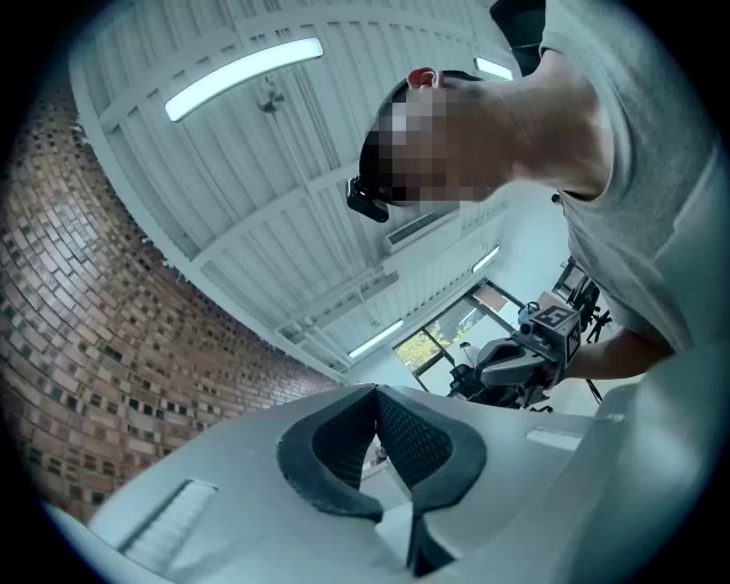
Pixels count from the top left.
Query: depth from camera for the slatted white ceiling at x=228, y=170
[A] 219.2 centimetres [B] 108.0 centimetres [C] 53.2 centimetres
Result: B
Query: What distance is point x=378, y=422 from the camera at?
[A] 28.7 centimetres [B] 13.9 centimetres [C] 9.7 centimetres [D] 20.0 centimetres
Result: C
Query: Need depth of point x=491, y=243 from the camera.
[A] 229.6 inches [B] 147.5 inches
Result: B
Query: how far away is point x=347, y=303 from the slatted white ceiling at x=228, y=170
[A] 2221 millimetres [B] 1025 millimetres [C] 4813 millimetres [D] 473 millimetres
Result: A
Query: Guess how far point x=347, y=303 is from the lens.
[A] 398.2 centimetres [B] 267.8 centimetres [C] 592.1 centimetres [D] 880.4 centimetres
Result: B
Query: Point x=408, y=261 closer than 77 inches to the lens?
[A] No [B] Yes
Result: A
